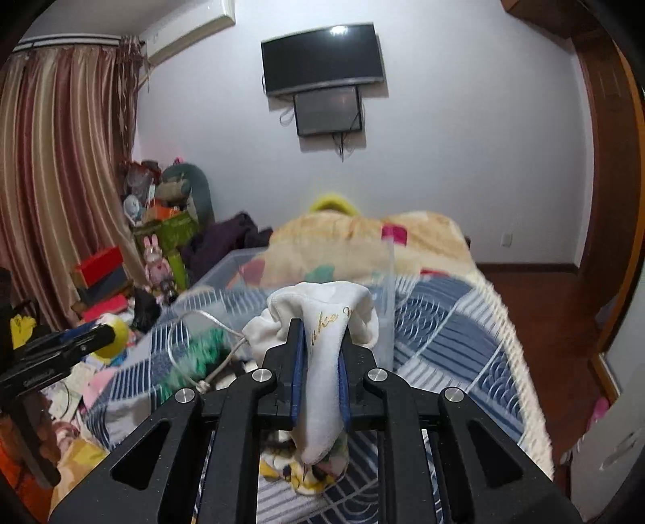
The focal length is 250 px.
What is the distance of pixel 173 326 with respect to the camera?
0.37 meters

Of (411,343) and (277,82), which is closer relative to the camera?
(411,343)

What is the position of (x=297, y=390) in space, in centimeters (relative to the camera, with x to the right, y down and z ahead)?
(-0.6, 4.0, 7.4)

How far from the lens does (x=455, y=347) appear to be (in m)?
0.22

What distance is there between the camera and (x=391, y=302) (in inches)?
8.02

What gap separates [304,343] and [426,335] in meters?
0.19

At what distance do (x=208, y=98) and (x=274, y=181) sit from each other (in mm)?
862

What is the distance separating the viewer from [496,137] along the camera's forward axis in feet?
3.65

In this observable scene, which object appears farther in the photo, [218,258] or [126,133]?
[126,133]

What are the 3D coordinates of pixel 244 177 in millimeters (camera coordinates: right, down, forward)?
(-502, -637, 1637)

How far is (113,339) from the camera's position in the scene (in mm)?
168

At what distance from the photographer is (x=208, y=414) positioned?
0.06m

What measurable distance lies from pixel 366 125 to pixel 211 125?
1104 mm

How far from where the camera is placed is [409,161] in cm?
135.7

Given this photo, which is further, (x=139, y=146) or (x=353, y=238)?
(x=139, y=146)

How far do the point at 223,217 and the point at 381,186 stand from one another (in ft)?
3.89

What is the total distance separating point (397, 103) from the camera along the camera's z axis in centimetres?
120.6

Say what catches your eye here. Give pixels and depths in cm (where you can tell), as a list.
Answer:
- cream fleece blanket (347, 238)
- bed (464, 323): 23.5 cm
